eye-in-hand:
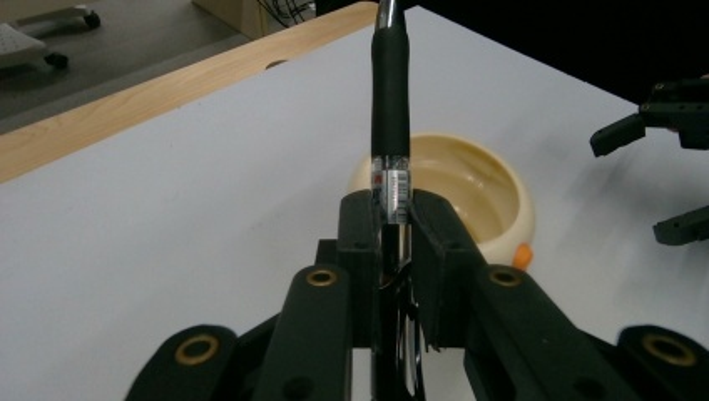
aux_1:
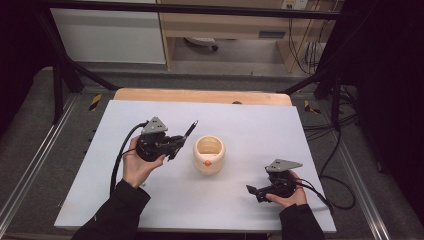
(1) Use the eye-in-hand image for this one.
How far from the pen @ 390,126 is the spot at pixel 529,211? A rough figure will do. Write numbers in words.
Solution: thirteen centimetres
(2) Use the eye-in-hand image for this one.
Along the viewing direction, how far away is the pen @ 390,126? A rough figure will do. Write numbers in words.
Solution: nine centimetres
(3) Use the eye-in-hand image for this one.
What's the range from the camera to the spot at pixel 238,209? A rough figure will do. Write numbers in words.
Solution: thirty centimetres
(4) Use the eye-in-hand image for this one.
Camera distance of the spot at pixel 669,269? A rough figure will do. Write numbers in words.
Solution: twenty-nine centimetres
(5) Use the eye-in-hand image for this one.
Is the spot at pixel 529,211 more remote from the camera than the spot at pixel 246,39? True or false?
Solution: false
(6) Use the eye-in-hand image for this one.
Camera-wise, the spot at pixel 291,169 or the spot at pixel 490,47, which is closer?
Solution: the spot at pixel 291,169
